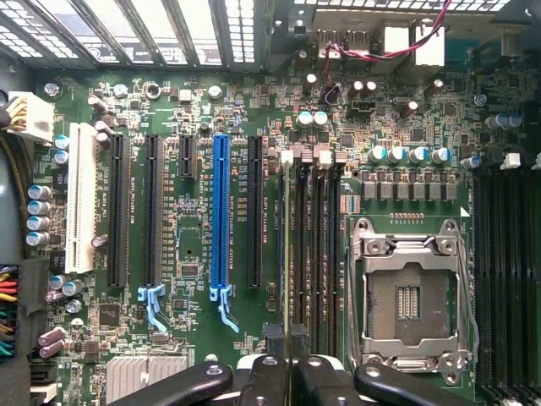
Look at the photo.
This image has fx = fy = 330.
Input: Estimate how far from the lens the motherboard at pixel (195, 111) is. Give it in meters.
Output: 0.209
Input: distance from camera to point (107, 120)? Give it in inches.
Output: 8.1
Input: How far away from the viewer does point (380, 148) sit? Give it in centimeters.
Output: 20.6
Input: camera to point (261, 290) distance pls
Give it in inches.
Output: 8.1
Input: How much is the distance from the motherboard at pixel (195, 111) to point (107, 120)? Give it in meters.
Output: 0.054
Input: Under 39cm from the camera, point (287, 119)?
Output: yes
